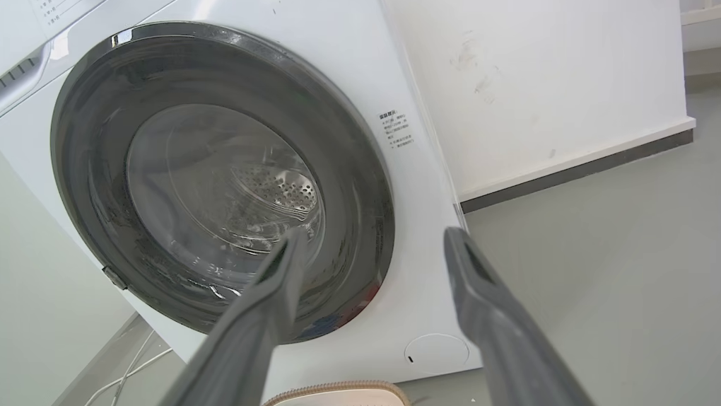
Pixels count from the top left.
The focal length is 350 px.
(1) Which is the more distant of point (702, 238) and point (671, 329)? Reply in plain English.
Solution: Of point (702, 238) and point (671, 329), the more distant from the viewpoint is point (702, 238).
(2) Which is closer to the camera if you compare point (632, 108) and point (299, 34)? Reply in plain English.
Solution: Point (632, 108) and point (299, 34) differ in depth, and the closer of them is point (299, 34).
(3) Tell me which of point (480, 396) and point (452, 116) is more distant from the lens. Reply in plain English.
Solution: When point (480, 396) and point (452, 116) are compared by camera distance, the farther is point (452, 116).
